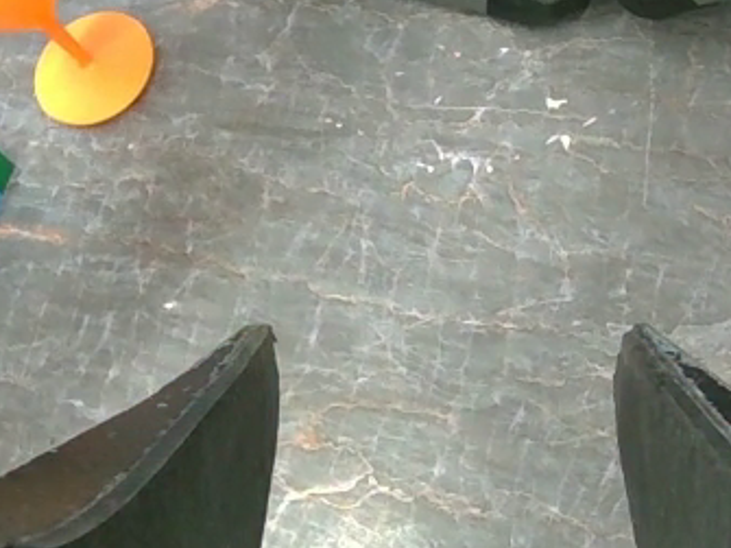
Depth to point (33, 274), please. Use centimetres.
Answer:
About 52.7 cm
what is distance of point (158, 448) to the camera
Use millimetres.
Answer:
About 97 mm
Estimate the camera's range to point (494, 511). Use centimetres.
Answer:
About 41.6 cm
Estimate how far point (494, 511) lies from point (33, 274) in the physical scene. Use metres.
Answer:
About 0.280 m
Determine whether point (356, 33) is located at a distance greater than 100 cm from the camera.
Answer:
Nope
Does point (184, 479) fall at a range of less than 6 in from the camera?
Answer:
Yep
